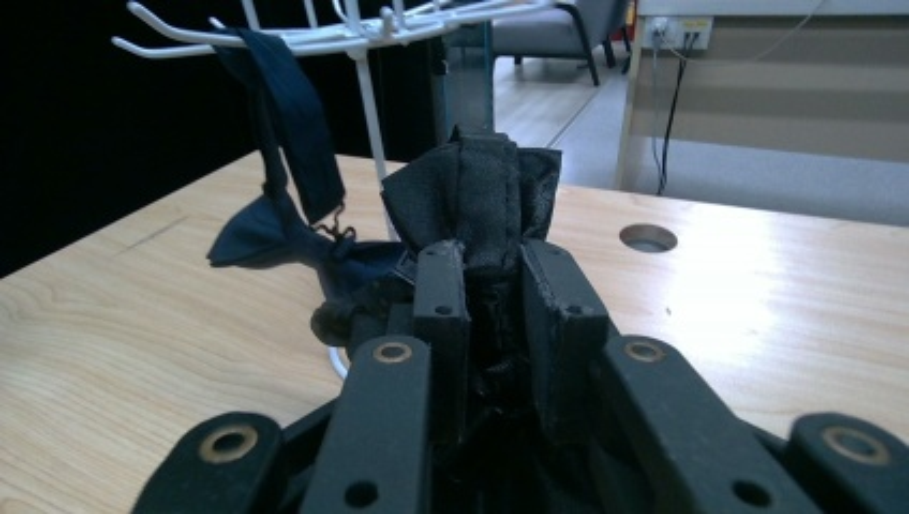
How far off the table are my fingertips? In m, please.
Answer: ~0.166m.
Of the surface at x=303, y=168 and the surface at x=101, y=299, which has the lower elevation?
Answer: The surface at x=101, y=299.
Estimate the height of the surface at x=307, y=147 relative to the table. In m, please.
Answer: ~0.169m.
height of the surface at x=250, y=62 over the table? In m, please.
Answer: ~0.201m.
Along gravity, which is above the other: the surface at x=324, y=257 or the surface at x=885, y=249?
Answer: The surface at x=324, y=257.
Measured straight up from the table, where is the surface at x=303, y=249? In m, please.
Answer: ~0.117m.
